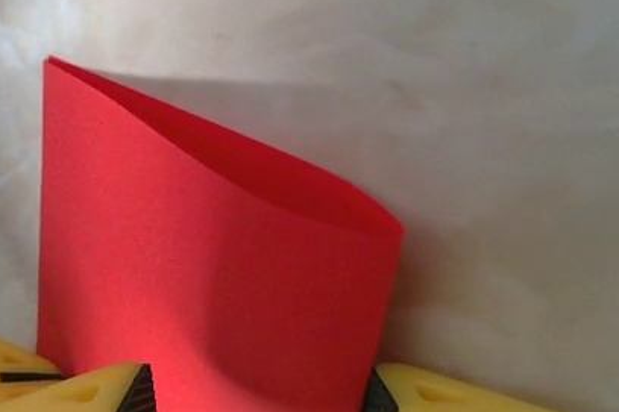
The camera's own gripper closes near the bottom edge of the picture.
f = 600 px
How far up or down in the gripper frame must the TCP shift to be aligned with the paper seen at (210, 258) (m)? up by 0.010
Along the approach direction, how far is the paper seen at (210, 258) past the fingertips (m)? 0.022
